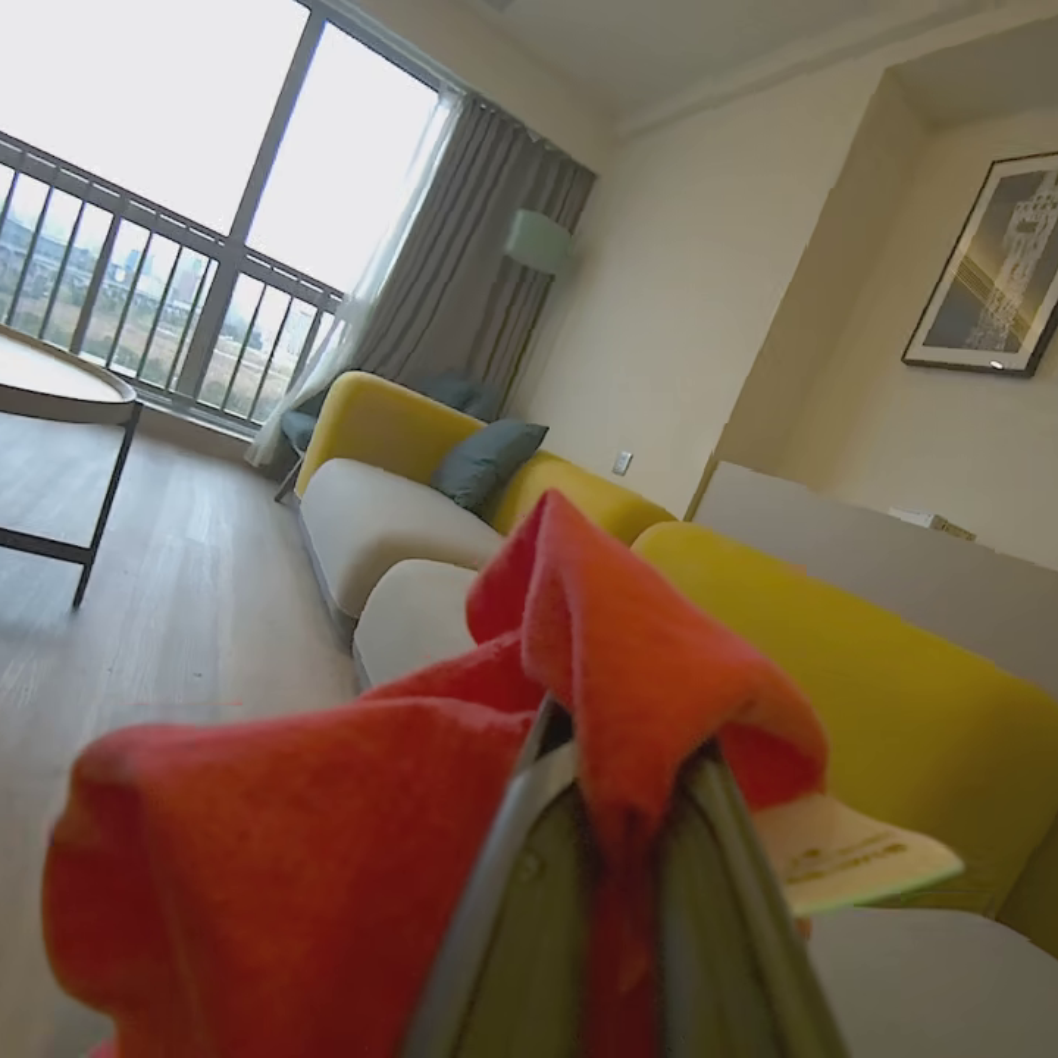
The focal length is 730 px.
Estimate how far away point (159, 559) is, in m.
1.915
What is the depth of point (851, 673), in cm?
117.8
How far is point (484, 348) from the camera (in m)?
3.688
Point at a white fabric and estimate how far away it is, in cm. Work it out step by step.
Position in the image: (360, 303)
Opposite edges: (269, 460), (453, 122)
Size in the image = √((453 - 269)² + (460 - 122)²) = 385 px
Physical size ≈ 178.0 cm
Depth = focal length × physical size / size in the image = 730 × 178.0 / 385 = 337.5 cm
